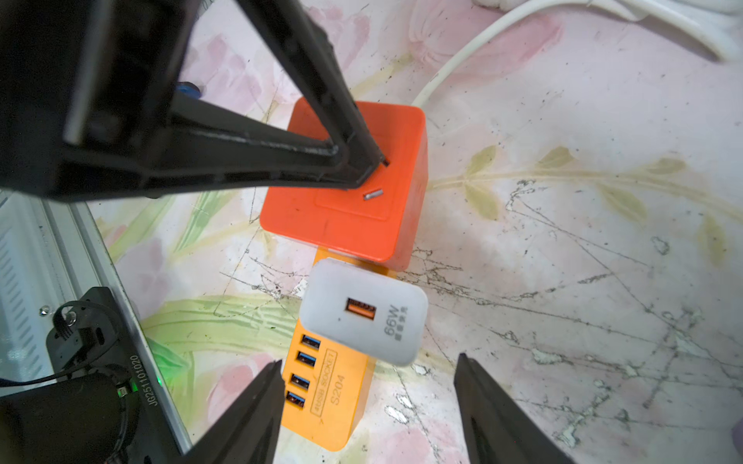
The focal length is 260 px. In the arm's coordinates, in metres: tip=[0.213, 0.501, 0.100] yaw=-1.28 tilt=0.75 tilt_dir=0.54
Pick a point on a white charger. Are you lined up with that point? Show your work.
White charger: at (362, 308)
Where the gripper would land if lowered vertically: (378, 364)
Error right in the picture ≈ -0.007 m
Error up in the picture ≈ 0.021 m
Picture right, in the arm's axes = (cos(yaw), sin(yaw)) = (cos(-1.28), sin(-1.28)) = (0.287, -0.958)
Picture up, in the arm's axes = (-sin(yaw), cos(yaw)) = (0.958, 0.287)
Move = error right × picture right + error up × picture up = -0.007 × (0.287, -0.958) + 0.021 × (0.958, 0.287) = (0.018, 0.013) m
New position = tip + move = (0.213, 0.501) + (0.018, 0.013) = (0.231, 0.514) m
Distance to move = √(0.018² + 0.013²) = 0.022 m
Lined up (within 0.02 m)? 0.022 ≥ 0.02, so no
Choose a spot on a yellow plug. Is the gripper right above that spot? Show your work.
Yellow plug: at (329, 372)
Where the gripper would land if lowered vertically: (378, 364)
Error right in the picture ≈ -0.035 m
Error up in the picture ≈ -0.013 m
Picture right, in the arm's axes = (cos(yaw), sin(yaw)) = (cos(-1.28), sin(-1.28)) = (0.287, -0.958)
Picture up, in the arm's axes = (-sin(yaw), cos(yaw)) = (0.958, 0.287)
Move = error right × picture right + error up × picture up = -0.035 × (0.287, -0.958) + (-0.013) × (0.958, 0.287) = (-0.022, 0.030) m
New position = tip + move = (0.213, 0.501) + (-0.022, 0.030) = (0.191, 0.531) m
Distance to move = √((-0.022)² + 0.030²) = 0.037 m
Lined up (within 0.02 m)? 0.037 ≥ 0.02, so no
